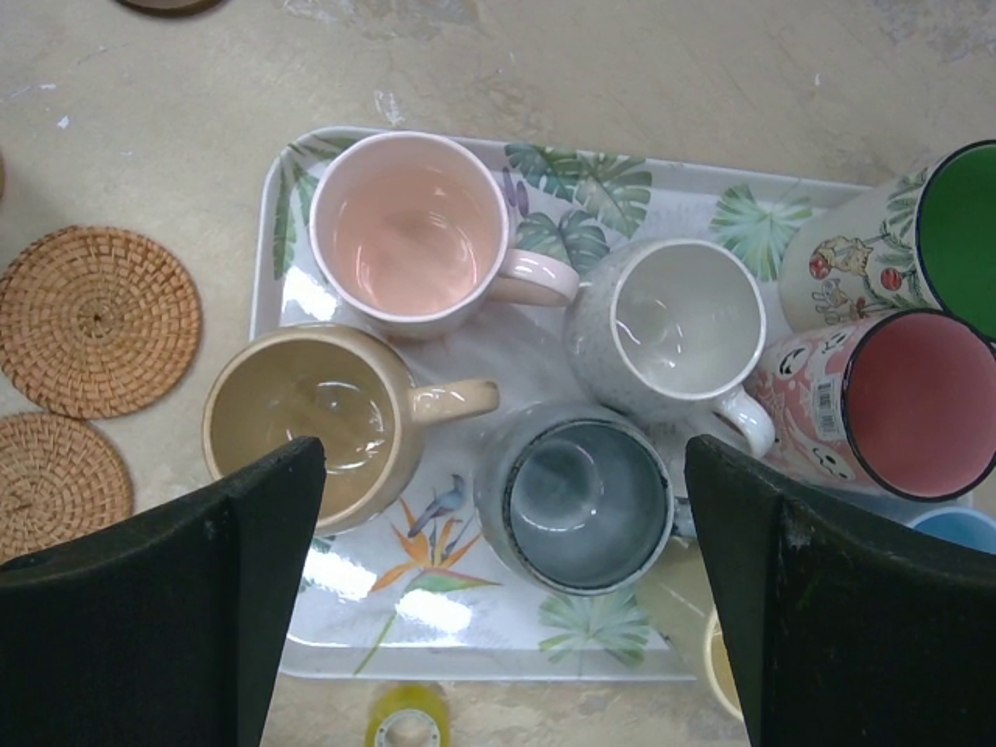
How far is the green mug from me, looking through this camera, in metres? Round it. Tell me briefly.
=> 0.28 m, roughly.
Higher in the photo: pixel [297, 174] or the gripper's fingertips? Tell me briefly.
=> Pixel [297, 174] is higher in the photo.
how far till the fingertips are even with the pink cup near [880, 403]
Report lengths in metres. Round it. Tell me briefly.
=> 0.12 m along the approach axis.
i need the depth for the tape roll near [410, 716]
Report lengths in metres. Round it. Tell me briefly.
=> Somewhere near 0.34 m.
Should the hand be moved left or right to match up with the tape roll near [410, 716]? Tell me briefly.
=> Left for the tape roll near [410, 716].
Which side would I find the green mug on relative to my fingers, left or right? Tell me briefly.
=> right
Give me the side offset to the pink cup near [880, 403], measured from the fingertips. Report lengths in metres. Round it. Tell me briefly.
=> For the pink cup near [880, 403]: 0.21 m right.
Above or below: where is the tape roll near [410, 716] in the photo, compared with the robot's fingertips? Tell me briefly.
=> In the photo, the tape roll near [410, 716] is below the robot's fingertips.
